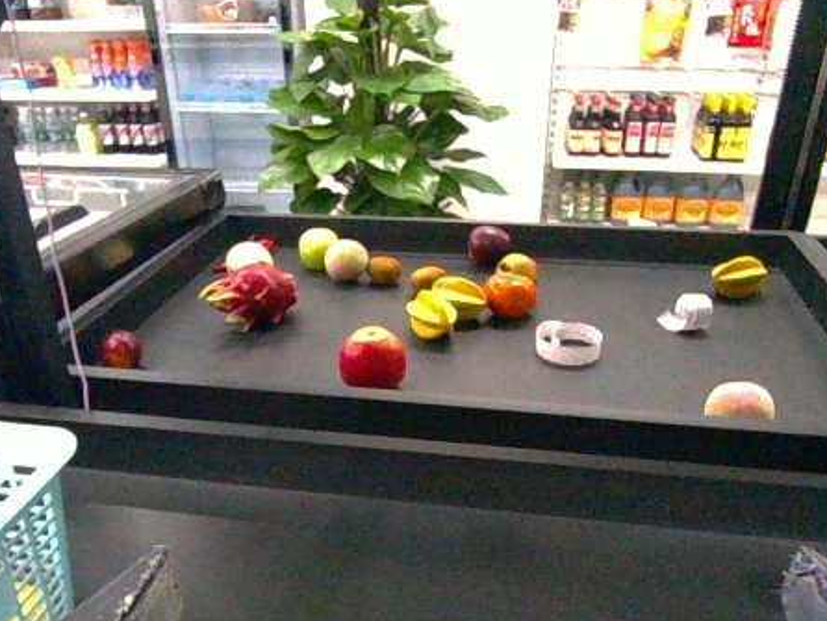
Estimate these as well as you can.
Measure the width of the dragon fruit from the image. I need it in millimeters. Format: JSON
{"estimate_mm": 94}
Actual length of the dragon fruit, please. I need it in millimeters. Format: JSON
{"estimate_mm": 137}
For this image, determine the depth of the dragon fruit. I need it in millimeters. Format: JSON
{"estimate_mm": 1172}
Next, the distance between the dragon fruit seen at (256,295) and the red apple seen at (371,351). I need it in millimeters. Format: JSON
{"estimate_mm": 269}
